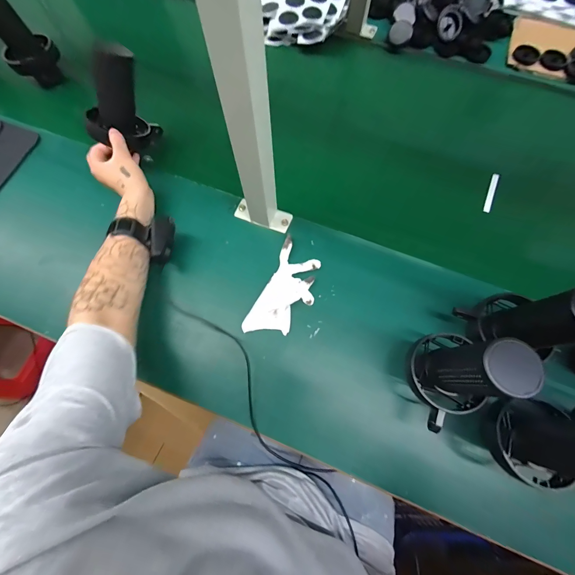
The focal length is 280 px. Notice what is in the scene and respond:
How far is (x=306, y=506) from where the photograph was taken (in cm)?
40.4

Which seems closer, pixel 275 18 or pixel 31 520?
pixel 31 520

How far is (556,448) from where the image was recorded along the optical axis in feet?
1.103

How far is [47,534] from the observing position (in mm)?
158

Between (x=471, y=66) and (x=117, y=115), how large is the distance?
2.477 ft

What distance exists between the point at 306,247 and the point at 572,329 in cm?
34.1

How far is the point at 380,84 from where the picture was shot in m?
0.744

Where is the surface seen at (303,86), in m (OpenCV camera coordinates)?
(0.047, -0.575, 0.791)

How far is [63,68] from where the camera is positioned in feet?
1.990

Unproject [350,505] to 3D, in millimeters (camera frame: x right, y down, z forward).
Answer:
(98, 341, 433)

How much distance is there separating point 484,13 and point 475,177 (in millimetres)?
344

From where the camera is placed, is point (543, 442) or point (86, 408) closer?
point (86, 408)

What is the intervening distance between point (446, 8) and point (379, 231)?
515 millimetres

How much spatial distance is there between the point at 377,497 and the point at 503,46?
36.89 inches

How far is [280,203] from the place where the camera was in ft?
3.318

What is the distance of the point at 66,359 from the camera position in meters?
0.284

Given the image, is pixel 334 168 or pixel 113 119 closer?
pixel 113 119

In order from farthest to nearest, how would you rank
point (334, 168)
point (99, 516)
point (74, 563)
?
1. point (334, 168)
2. point (99, 516)
3. point (74, 563)

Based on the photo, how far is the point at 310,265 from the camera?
1.523 feet

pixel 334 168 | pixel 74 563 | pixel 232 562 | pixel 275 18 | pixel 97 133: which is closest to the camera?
pixel 74 563

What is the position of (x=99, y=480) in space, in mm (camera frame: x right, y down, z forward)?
(-139, 143, 204)

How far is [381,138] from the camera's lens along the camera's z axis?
82.8 centimetres

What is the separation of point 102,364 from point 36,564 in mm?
166
